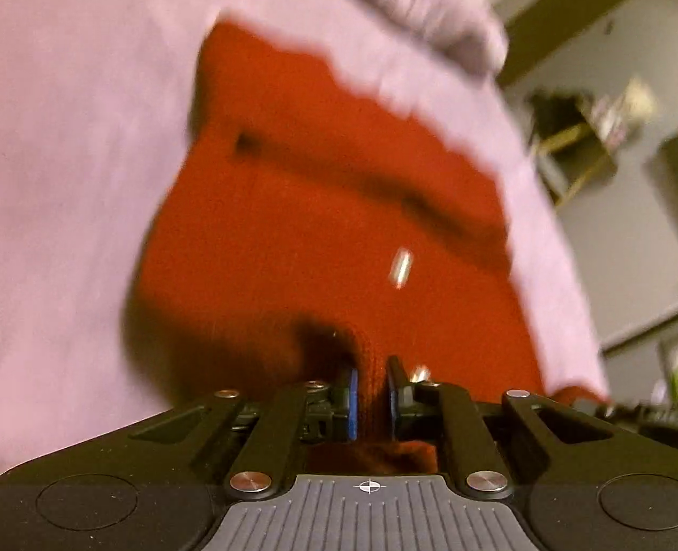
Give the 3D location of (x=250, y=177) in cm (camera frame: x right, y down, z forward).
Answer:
(-6.6, -7.3, 28.9)

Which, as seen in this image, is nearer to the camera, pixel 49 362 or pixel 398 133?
pixel 49 362

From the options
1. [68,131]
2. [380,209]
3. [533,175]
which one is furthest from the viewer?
[533,175]

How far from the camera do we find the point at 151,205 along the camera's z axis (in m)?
0.249

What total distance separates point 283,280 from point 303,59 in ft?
0.934

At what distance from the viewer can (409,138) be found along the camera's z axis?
45.6 cm

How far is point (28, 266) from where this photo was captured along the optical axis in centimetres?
17.8

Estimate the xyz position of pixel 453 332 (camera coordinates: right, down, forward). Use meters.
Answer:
(0.108, 0.055, 0.367)

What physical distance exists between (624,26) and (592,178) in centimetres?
138.8

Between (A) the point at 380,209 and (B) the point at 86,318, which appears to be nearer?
(B) the point at 86,318

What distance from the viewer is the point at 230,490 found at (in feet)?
0.199

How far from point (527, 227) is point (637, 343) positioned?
1226mm

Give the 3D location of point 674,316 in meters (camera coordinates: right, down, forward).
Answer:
(1.403, 0.180, 1.248)

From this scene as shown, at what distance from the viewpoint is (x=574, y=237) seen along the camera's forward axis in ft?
6.727

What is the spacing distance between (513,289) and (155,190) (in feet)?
1.384

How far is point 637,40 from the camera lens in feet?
6.113

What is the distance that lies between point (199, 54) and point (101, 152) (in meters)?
0.183

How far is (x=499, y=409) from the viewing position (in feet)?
0.305

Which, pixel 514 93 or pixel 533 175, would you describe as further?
pixel 514 93

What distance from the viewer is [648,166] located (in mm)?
1707

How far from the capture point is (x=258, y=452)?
73 millimetres

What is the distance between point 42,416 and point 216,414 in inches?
5.56

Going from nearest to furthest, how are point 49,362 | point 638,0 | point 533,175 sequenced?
1. point 49,362
2. point 533,175
3. point 638,0
